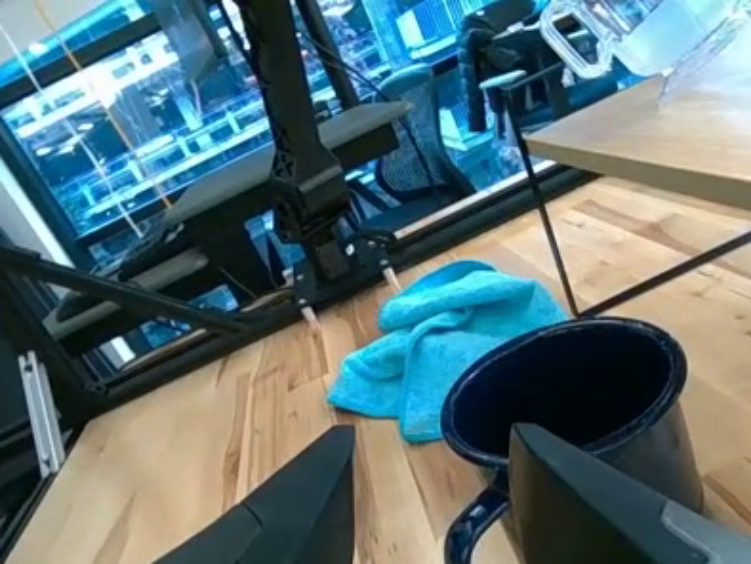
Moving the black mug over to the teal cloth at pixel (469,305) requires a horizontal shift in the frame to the left.
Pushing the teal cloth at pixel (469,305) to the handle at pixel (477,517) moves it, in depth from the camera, closer
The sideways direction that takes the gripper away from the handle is left.
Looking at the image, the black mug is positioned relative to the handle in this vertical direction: up.
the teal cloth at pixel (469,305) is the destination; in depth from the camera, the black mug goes farther
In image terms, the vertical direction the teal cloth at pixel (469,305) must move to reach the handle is down.
